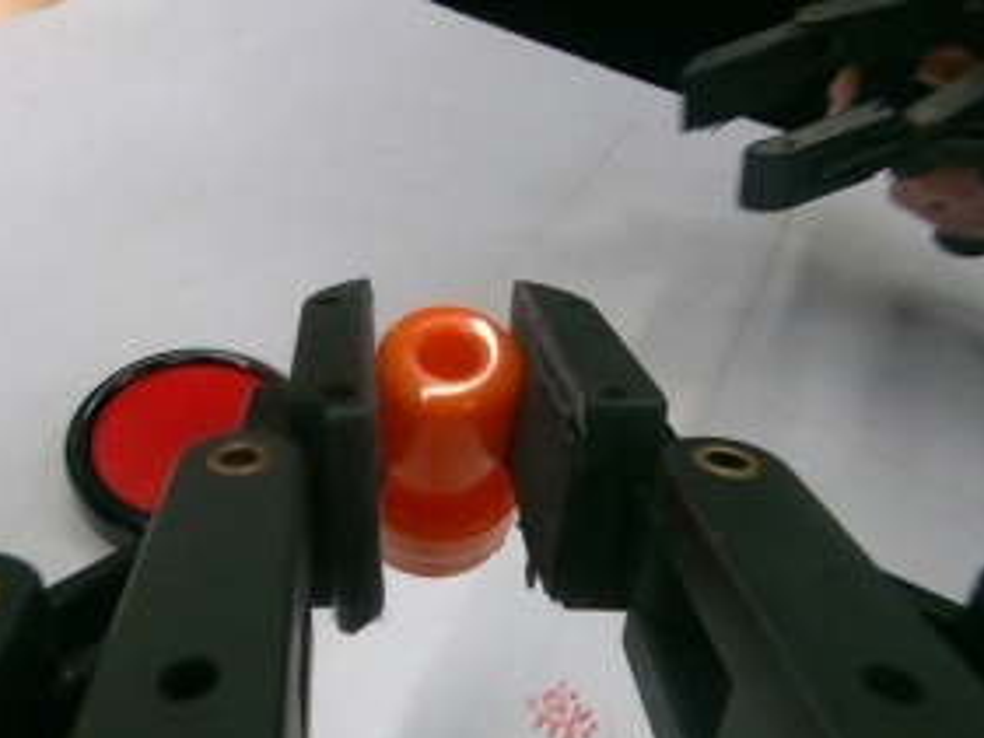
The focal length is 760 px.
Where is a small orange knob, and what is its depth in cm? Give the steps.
Position in the image: (446, 355)
Endpoints: (449, 309), (449, 571)
Size in pixels = 571 - 309 = 262 px
Actual size ≈ 3.7 cm
Distance from the camera = focal length × actual size / size in pixels = 760 × 3.7 / 262 = 10.7 cm
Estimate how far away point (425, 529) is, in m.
0.11
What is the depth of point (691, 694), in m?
0.07
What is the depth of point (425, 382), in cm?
9.8
